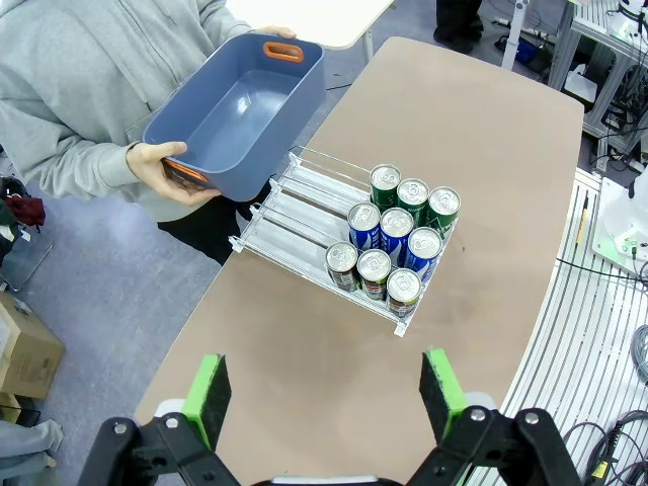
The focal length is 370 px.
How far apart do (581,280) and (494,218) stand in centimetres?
31.1

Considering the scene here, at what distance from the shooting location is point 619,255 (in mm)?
709

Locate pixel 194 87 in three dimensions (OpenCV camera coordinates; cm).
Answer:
(-21.5, -26.2, 53.7)

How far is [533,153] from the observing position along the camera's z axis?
724mm

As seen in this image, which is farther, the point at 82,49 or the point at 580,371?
the point at 580,371

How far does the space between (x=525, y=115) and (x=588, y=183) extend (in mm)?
282

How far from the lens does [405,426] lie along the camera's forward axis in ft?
1.822

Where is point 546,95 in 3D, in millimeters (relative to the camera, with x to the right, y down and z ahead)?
(586, -399, 785)

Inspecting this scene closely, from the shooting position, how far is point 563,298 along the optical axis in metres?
0.714

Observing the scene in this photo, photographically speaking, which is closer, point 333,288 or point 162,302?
point 333,288

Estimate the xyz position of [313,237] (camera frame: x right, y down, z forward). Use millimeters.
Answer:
(-23, -17, 712)

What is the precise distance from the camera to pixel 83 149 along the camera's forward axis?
1.621ft

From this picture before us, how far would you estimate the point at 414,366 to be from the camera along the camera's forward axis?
595mm

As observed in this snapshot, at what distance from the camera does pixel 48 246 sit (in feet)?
6.436

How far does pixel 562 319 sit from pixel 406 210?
1.566 ft

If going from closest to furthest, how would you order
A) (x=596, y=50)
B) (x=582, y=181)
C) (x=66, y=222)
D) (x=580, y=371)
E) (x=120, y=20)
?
1. (x=120, y=20)
2. (x=580, y=371)
3. (x=582, y=181)
4. (x=596, y=50)
5. (x=66, y=222)

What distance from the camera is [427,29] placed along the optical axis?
2263 millimetres

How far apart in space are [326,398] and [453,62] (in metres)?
0.882

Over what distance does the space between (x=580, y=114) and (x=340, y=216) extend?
0.703 meters

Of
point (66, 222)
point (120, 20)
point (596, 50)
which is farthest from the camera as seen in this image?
point (66, 222)

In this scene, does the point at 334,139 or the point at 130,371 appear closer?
the point at 334,139

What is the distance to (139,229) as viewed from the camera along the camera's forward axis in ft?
6.163

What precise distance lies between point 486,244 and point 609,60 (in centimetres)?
186.4
